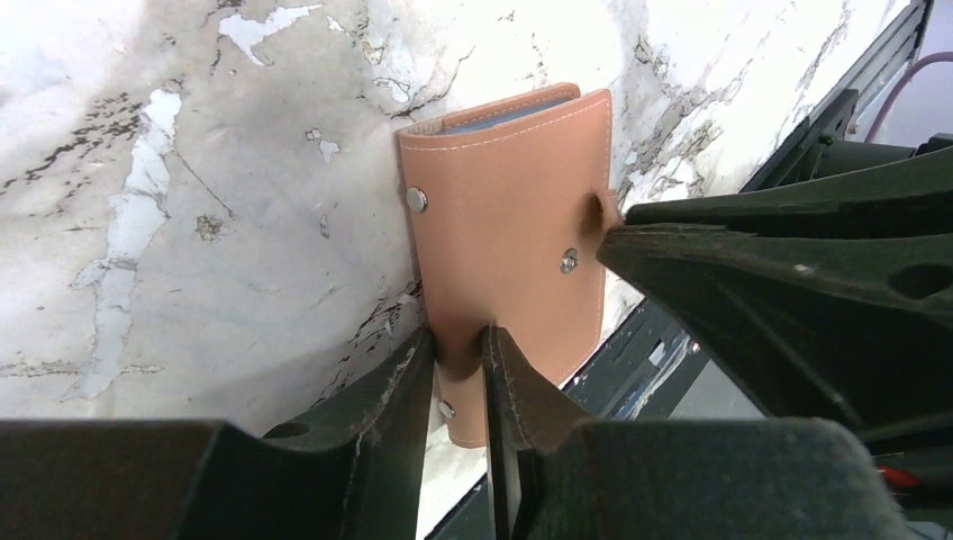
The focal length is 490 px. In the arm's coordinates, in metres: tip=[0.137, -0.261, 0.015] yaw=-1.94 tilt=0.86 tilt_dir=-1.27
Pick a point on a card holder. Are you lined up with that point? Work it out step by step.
Card holder: pixel (505, 162)
Spot straight below the gripper: (457, 337)
Error right in the image: about 0.007 m
Error up in the image: about 0.053 m
Image right, in the arm's axes = (cos(yaw), sin(yaw)) = (cos(-1.94), sin(-1.94)) = (-0.361, -0.933)
Image up, in the arm's axes = (-sin(yaw), cos(yaw)) = (0.933, -0.361)
Move = error right * image right + error up * image up = 0.007 * (-0.361, -0.933) + 0.053 * (0.933, -0.361) = (0.047, -0.026) m
Target = tip + move = (0.137, -0.261) + (0.047, -0.026) = (0.184, -0.287) m
Distance to move = sqrt(0.047^2 + (-0.026)^2) = 0.054 m
Lined up (within 0.02 m)? 0.054 >= 0.02, so no
